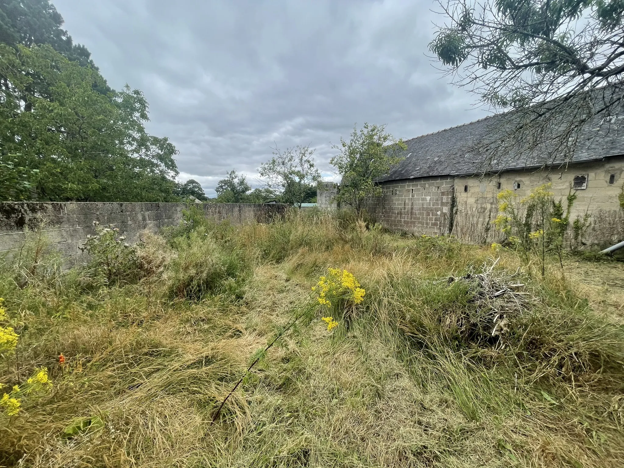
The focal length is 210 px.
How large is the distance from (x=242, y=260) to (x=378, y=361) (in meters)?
2.82

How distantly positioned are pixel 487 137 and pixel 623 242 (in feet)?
10.8

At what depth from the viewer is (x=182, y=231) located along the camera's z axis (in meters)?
4.63

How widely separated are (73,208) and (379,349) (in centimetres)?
401

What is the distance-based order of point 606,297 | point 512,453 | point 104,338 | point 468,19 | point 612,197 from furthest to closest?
point 612,197
point 468,19
point 606,297
point 104,338
point 512,453

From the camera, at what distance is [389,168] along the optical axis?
31.1ft

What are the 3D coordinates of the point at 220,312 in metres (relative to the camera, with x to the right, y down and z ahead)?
(-1.05, 0.90, 2.41)

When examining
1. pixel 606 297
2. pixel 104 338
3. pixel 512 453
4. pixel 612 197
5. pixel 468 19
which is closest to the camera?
pixel 512 453

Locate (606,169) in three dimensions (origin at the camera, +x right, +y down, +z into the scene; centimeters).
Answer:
(628, -138, 445)

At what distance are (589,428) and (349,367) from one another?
1.43 meters

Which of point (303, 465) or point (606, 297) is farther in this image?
point (606, 297)

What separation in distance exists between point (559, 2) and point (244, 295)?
5297 mm

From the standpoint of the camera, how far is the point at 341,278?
1.88 meters

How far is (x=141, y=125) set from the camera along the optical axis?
9.38 meters

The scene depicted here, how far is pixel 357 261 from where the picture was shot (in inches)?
141

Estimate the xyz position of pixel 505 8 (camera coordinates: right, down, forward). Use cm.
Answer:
(246, -288, 266)

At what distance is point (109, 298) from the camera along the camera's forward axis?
2145 mm

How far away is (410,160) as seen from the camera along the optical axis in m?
9.45

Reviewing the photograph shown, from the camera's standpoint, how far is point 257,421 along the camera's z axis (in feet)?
4.40

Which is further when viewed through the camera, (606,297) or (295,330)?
(606,297)

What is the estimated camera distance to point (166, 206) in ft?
15.1

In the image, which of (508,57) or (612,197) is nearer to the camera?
(508,57)

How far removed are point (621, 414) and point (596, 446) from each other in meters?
0.30
